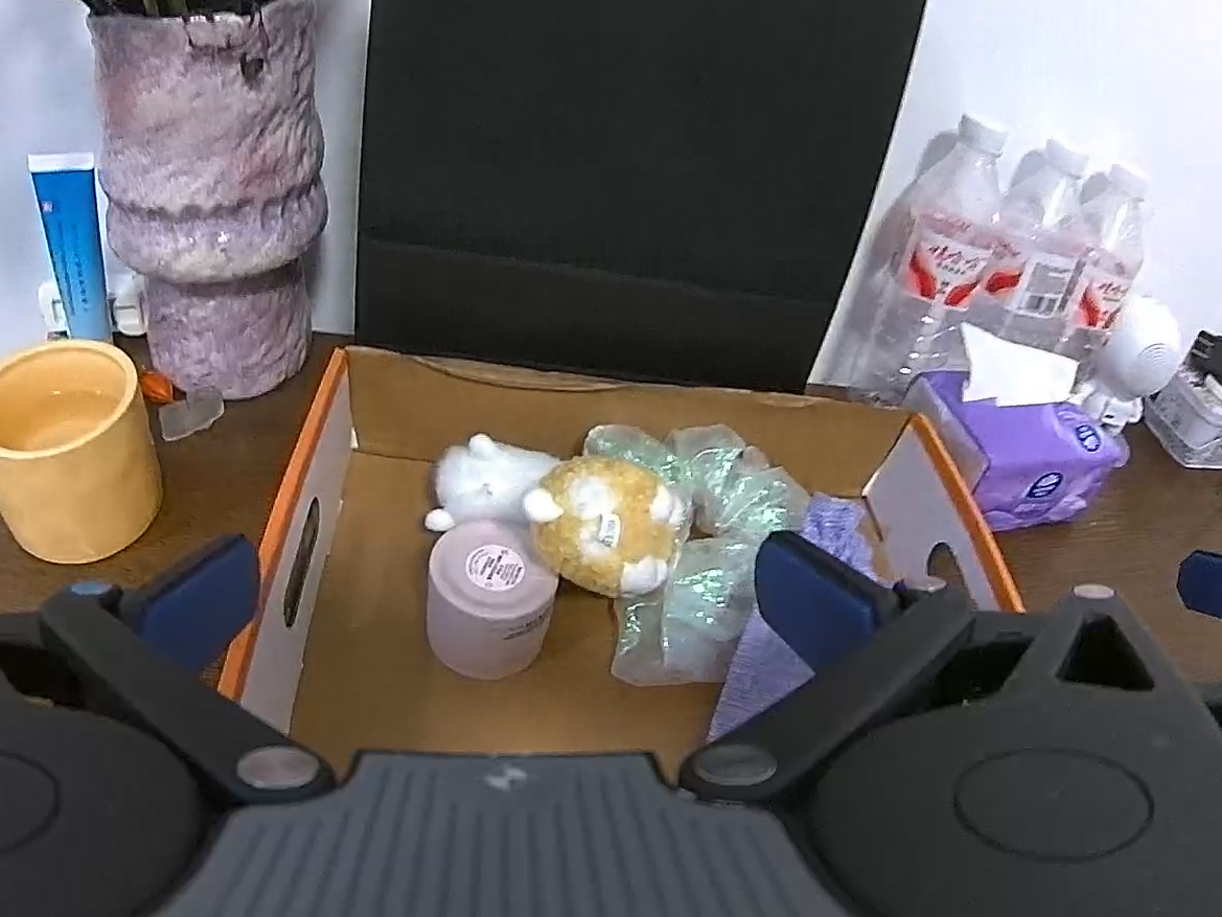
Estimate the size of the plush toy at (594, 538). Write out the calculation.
Physical size ≈ 5.2 cm
Edges: (578, 583), (624, 460)
Apparent size = sqrt((624 - 578)^2 + (583 - 460)^2) = 131 px
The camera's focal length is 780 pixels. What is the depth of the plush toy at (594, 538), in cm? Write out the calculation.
Depth = focal length * physical size / apparent size = 780 * 5.2 / 131 = 31.0 cm
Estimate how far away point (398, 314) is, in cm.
40.8
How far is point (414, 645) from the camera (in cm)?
33.8
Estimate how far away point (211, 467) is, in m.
0.42
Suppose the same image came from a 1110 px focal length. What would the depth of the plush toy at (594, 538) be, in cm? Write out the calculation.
Depth = focal length * physical size / apparent size = 1110 * 5.2 / 131 = 44.1 cm
